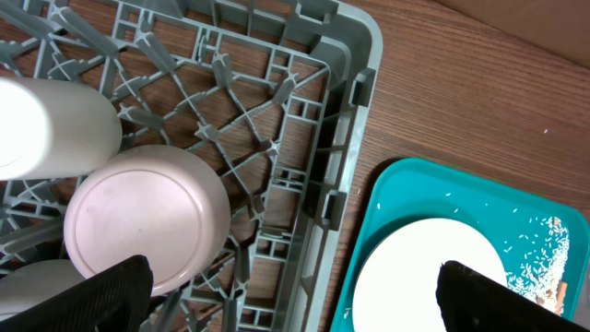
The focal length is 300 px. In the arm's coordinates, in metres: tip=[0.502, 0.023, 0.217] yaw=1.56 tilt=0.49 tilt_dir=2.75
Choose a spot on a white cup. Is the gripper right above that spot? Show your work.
White cup: pixel (60, 124)
Going straight down, the gripper lands at: (254, 200)
Gap right in the image ≈ -0.120 m
Gap up in the image ≈ 0.056 m
Image right, in the arm's axes = (cos(yaw), sin(yaw)) = (cos(1.56), sin(1.56)) = (0.011, 1.000)
Image up, in the arm's axes = (-sin(yaw), cos(yaw)) = (-1.000, 0.011)
Move = gap right × image right + gap up × image up = -0.120 × (0.011, 1.000) + 0.056 × (-1.000, 0.011) = (-0.057, -0.119) m
New position = tip + move = (0.502, 0.023) + (-0.057, -0.119) = (0.445, -0.096) m
Distance to move = √((-0.057)² + (-0.119)²) = 0.132 m
Lined up (within 0.02 m)? 0.132 ≥ 0.02, so no
